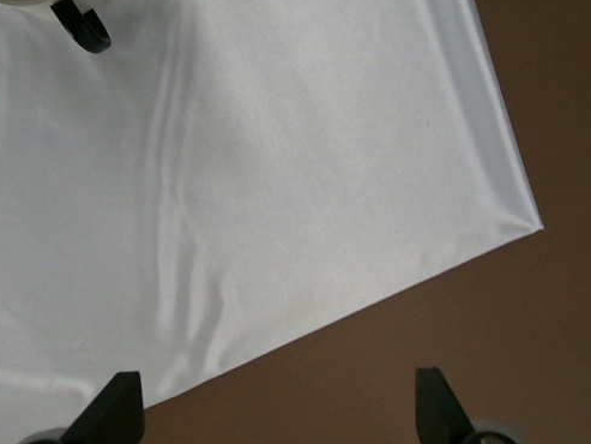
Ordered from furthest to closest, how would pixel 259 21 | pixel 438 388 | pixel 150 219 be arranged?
pixel 150 219 > pixel 259 21 > pixel 438 388

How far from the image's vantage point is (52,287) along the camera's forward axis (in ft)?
1.46

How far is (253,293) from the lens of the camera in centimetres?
46.7

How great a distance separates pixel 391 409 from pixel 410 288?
0.14m

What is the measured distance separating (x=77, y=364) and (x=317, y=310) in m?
0.24

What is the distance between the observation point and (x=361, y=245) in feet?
1.53

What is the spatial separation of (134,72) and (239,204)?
14.9 cm

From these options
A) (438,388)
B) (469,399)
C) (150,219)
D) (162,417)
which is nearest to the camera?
(438,388)

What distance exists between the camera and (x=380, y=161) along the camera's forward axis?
44.8cm

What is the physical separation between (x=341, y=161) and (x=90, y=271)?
260 millimetres

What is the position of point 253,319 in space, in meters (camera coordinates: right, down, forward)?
(-0.042, 0.098, 0.473)

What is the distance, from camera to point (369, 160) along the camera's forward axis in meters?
0.45

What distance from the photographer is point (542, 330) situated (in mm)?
515

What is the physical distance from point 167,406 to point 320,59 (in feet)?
1.25

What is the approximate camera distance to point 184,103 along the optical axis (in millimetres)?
418

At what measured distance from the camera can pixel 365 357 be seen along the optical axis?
500 mm

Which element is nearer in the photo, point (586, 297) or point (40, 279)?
point (40, 279)

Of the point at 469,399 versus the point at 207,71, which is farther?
the point at 469,399

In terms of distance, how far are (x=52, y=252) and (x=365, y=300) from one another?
1.004 ft

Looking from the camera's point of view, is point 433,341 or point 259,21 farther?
point 433,341

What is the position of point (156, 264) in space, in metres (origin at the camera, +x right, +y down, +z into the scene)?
(-0.133, 0.041, 0.450)

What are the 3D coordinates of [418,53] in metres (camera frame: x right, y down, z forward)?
(0.116, -0.159, 0.427)

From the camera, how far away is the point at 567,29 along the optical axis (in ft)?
1.44
